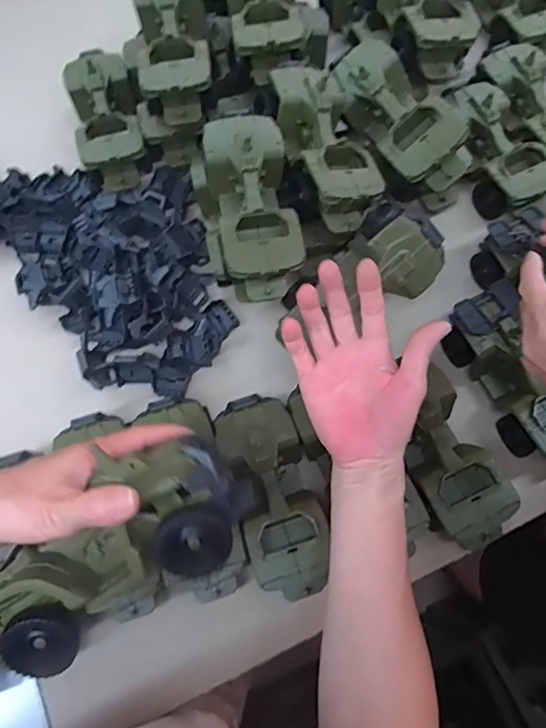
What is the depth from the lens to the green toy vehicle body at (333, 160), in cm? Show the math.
Edges: (277, 69), (358, 229)
Physical span parallel to the image plane ≈ 19.1 cm
Span in the image = sqrt((358 - 277)^2 + (229 - 69)^2) = 179 px
Focal length ≈ 520 px
Depth = focal length * physical span / span in the image = 520 * 19.1 / 179 = 55.5 cm
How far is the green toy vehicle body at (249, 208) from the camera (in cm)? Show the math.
Edges: (229, 118), (267, 301)
Physical span parallel to the image plane ≈ 19.2 cm
Span in the image = sqrt((267 - 229)^2 + (301 - 118)^2) = 187 px
Depth = focal length * physical span / span in the image = 520 * 19.2 / 187 = 53.4 cm
